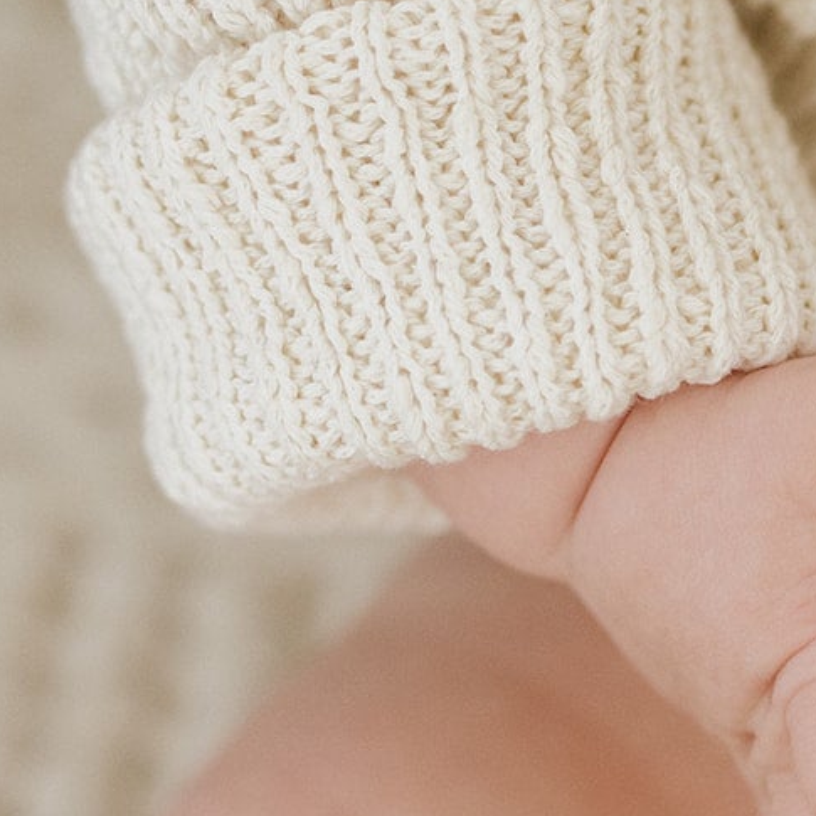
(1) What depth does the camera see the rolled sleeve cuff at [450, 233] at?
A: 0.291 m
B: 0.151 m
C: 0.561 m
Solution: C
